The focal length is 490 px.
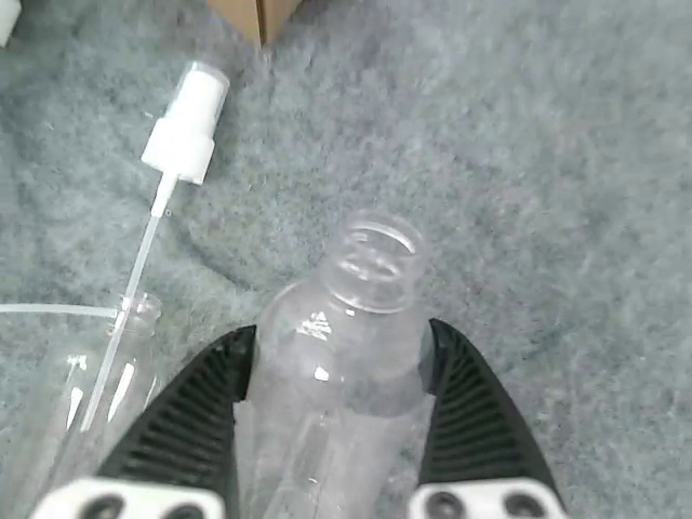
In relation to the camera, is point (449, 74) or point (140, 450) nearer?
point (140, 450)

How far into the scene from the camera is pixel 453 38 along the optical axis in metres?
0.23

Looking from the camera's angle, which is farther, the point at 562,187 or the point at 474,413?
the point at 562,187

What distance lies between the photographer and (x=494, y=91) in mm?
229

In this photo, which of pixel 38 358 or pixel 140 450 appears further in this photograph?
pixel 38 358

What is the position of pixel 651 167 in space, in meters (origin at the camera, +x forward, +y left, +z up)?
(0.245, -0.148, 0.047)

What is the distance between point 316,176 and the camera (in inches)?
8.38

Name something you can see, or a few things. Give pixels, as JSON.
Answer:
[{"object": "clear bottle", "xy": [353, 313]}]

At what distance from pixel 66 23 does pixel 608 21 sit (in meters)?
0.24

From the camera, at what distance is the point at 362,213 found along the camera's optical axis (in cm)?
21.6

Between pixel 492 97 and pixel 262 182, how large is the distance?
114 mm

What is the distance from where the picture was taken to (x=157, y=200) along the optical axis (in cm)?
19.9

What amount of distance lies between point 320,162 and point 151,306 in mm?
93

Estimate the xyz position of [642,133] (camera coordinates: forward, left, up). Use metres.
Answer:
(0.244, -0.143, 0.063)

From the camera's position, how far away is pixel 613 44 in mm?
240

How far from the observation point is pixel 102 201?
0.20 m

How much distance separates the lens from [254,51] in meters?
0.21

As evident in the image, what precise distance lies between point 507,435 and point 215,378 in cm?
6.2
